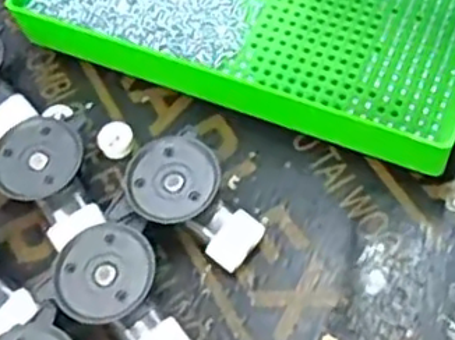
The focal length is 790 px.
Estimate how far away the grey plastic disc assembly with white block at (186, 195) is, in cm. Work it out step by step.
Endpoints: (133, 155), (262, 238)
Physical span ≈ 7.2 cm
Span in pixels = √((262 − 133)² + (238 − 155)²) = 153 px
Depth = focal length × physical span ÷ span in pixels = 790 × 7.2 ÷ 153 = 37.2 cm
